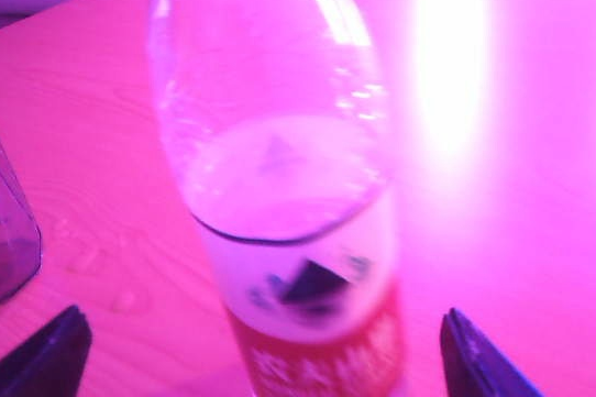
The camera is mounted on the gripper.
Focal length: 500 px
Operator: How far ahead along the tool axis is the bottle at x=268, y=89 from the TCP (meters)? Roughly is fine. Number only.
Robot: 0.05
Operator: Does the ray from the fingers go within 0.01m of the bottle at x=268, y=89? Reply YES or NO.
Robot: NO
